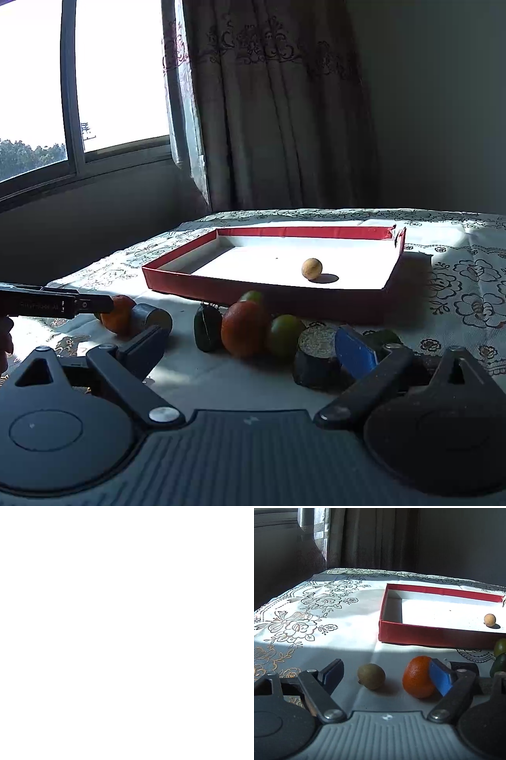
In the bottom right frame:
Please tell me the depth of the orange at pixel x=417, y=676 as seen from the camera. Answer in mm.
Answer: The depth is 160 millimeters.
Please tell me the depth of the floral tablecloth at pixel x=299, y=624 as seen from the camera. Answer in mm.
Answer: The depth is 287 millimeters.
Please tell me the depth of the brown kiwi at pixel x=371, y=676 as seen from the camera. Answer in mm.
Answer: The depth is 175 millimeters.
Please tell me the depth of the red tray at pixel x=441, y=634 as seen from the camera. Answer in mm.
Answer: The depth is 247 millimeters.
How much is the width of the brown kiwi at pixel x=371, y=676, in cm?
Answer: 3.1 centimeters
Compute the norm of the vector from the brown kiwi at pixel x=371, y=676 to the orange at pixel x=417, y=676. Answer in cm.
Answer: Roughly 4.6 centimeters.
